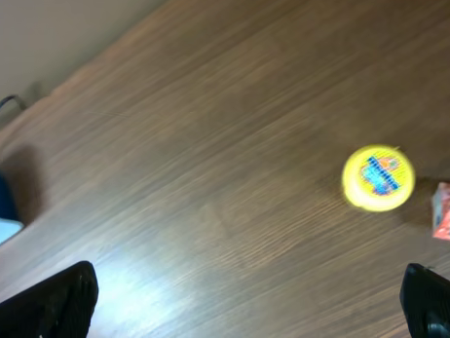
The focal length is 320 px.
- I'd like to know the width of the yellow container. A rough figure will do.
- Around 6 centimetres
